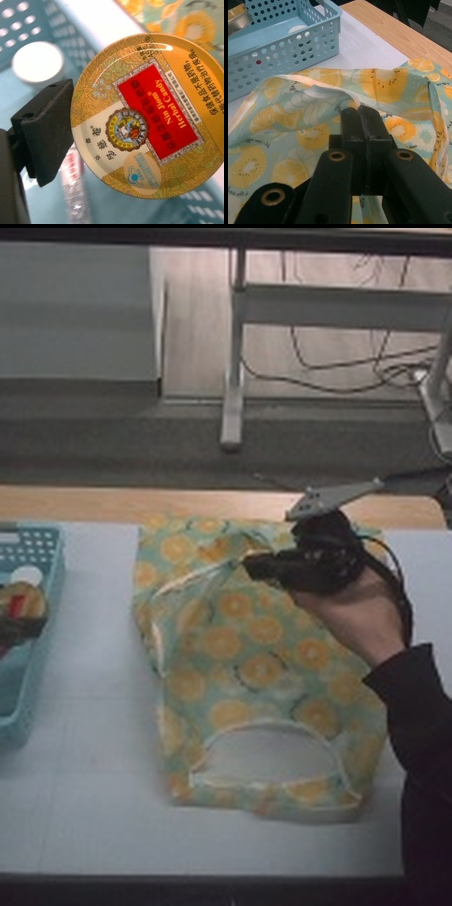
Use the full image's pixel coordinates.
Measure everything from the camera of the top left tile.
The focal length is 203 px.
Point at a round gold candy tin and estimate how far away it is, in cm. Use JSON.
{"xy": [153, 115], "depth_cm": 7.8}
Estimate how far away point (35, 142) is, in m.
0.06
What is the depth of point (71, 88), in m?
0.09
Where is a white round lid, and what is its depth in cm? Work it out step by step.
Position in the image: (37, 62)
Opposite edges: (12, 62), (62, 62)
Size in the image = 62 − 12 = 50 px
Real size ≈ 4.1 cm
Distance = focal length × real size ÷ size in the image = 203 × 4.1 ÷ 50 = 16.6 cm
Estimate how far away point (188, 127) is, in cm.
7.6
